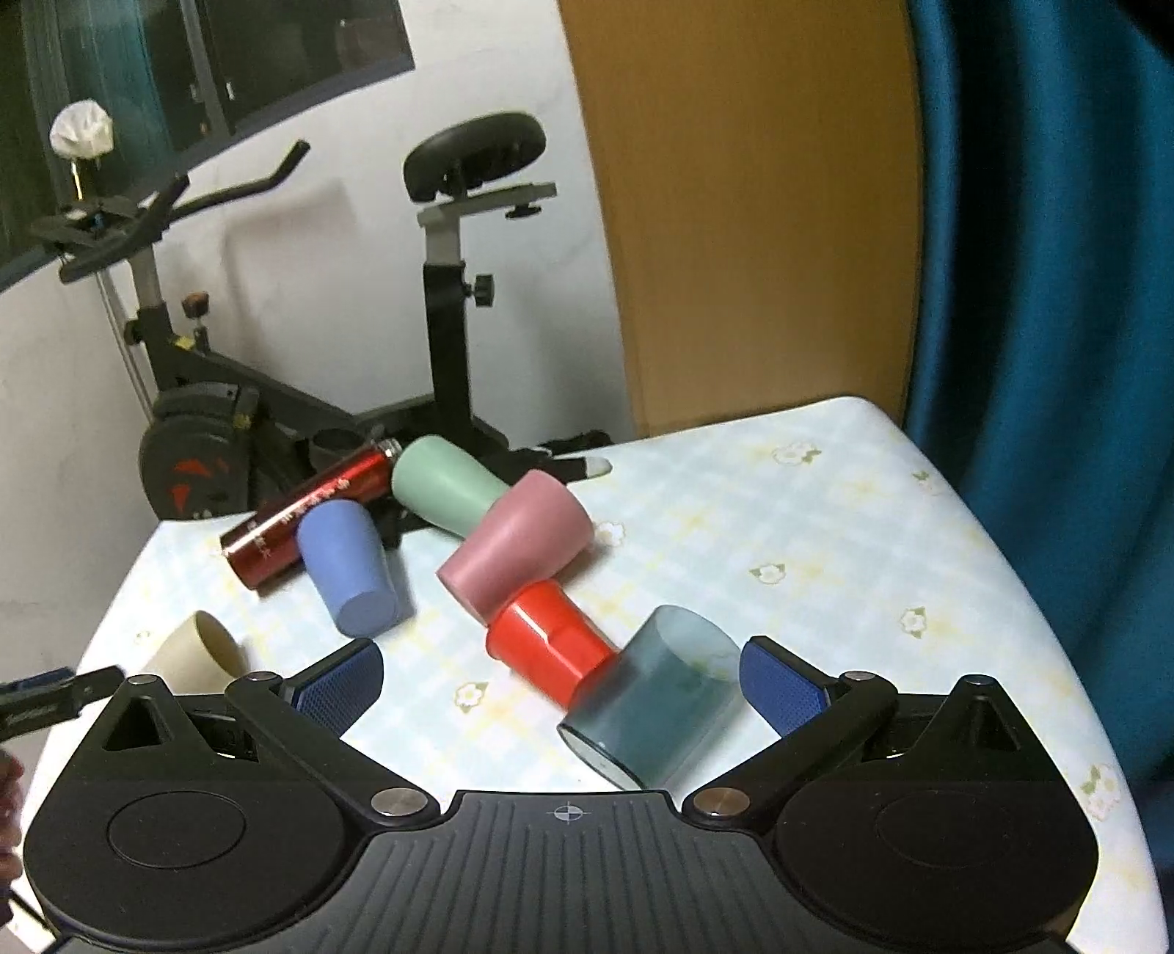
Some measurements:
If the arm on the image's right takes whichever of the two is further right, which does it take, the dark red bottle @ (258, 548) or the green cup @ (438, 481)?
the green cup
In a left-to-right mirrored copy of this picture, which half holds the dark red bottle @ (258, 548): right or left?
right
